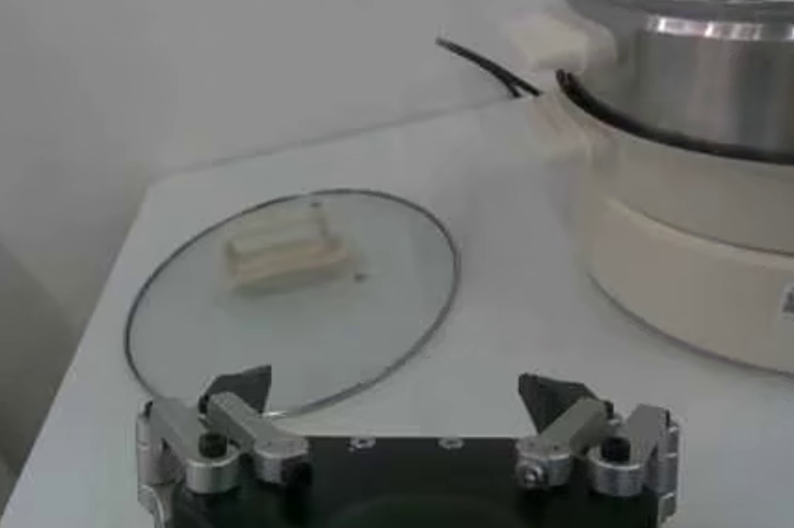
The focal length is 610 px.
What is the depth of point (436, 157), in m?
0.623
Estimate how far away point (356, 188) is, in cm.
60.0
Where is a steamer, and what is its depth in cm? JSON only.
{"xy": [770, 114], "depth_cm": 26.8}
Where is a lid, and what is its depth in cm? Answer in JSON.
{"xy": [291, 296], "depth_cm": 48.2}
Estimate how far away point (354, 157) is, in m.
0.659
